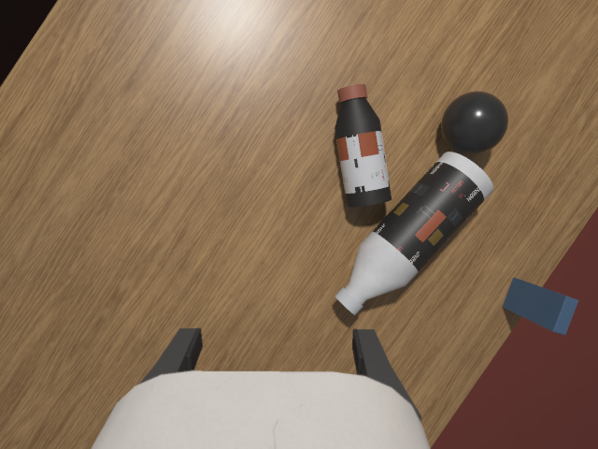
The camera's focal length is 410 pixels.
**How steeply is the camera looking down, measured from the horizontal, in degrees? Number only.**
81

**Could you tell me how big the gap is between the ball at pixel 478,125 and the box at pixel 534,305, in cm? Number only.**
16.2

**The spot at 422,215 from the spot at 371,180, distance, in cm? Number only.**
6.3

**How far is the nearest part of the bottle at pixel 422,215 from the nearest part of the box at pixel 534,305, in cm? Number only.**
11.4

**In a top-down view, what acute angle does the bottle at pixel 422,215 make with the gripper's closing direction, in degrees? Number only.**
47

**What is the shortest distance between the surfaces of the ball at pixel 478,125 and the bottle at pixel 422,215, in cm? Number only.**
0.8

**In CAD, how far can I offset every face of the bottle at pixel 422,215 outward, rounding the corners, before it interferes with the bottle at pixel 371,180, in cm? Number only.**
0.9

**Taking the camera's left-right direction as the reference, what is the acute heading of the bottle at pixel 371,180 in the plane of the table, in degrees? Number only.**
80

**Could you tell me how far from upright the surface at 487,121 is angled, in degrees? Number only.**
82

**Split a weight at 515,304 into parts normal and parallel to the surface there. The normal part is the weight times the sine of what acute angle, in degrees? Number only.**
0

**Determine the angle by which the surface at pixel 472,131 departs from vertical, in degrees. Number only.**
53

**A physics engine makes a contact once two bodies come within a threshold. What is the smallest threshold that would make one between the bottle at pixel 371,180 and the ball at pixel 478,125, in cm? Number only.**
6.8

